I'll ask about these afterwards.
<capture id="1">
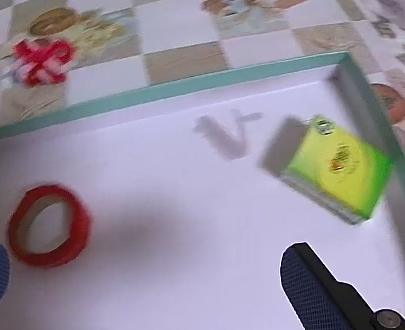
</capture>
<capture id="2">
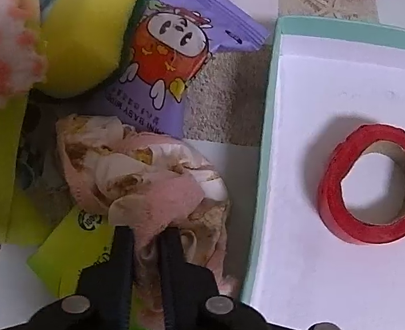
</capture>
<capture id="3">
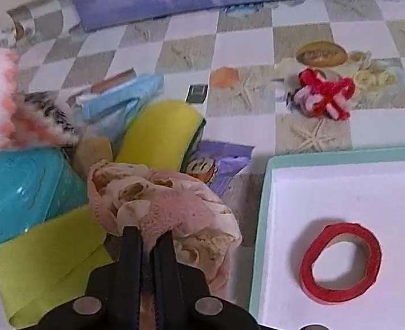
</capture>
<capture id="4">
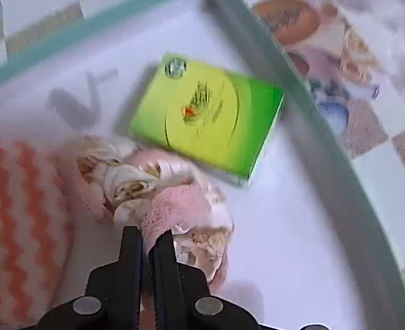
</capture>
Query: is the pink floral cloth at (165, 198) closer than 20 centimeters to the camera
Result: Yes.
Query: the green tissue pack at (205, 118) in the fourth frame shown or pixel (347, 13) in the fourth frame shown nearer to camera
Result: green tissue pack at (205, 118) in the fourth frame shown
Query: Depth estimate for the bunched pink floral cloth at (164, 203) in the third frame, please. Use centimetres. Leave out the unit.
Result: 12.9
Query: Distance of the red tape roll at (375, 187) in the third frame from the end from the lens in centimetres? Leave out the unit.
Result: 15.7
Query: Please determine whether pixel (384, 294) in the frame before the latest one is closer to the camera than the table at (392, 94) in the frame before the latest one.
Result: Yes.
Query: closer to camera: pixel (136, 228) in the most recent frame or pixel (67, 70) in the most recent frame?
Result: pixel (136, 228) in the most recent frame
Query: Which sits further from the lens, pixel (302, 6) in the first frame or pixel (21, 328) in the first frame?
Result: pixel (302, 6) in the first frame
